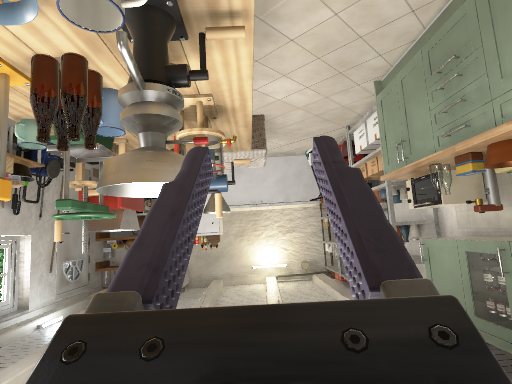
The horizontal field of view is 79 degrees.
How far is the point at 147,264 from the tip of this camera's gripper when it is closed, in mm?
94

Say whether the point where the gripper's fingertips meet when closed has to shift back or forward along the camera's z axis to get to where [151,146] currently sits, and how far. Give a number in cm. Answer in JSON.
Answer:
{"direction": "forward", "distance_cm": 43.8}

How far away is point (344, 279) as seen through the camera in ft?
15.242

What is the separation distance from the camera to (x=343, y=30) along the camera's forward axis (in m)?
2.029

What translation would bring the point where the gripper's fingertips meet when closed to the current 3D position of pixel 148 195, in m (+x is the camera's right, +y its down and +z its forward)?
(-0.254, 0.028, 0.551)

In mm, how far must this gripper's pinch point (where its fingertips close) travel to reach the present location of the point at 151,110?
485

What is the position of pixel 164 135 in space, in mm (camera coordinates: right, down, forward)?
(-188, -116, 631)

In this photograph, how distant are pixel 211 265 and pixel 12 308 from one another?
9.558ft

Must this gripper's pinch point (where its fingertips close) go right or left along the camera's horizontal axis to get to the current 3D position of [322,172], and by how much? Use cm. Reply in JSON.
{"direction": "right", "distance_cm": 2.6}

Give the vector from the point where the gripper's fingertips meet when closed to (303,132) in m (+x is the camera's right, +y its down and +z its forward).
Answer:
(0.632, -0.776, 3.949)

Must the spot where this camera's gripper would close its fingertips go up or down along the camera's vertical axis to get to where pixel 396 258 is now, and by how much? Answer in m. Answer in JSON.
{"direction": "down", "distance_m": 0.038}

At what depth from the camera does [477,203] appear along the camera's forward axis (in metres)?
1.991

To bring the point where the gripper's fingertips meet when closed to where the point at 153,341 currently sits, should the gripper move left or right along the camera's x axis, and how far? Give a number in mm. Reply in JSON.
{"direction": "left", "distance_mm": 22}

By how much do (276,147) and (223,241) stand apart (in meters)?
2.097

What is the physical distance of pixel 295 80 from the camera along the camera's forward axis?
2668 millimetres

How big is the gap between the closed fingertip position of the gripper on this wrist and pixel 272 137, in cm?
415.6

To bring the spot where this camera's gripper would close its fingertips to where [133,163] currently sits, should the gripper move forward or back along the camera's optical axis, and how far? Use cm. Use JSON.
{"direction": "forward", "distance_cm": 37.0}

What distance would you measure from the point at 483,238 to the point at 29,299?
4.617 m

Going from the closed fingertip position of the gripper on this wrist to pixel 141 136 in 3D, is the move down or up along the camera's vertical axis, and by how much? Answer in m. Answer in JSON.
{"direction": "up", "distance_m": 0.091}

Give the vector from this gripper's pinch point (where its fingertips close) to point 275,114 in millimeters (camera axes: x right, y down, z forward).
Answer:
(214, -841, 3252)
